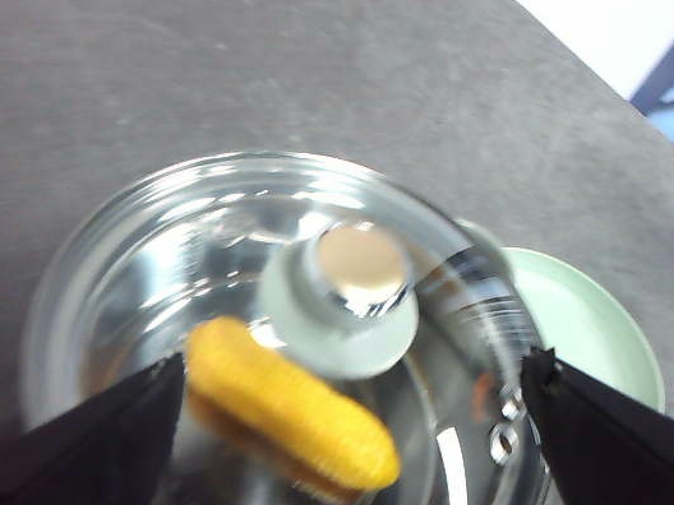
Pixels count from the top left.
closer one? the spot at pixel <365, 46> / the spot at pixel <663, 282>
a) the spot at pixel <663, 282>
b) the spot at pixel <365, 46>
a

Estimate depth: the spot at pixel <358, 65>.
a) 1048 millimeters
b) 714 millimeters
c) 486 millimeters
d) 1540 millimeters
b

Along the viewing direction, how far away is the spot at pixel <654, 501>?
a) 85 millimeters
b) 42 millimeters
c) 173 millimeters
a

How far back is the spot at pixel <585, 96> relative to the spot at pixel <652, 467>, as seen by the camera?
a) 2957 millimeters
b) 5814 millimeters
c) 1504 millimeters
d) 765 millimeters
d

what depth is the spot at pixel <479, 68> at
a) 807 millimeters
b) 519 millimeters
a

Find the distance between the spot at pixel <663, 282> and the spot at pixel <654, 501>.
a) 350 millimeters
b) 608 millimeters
b

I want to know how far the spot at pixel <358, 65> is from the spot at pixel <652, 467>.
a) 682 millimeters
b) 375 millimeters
a

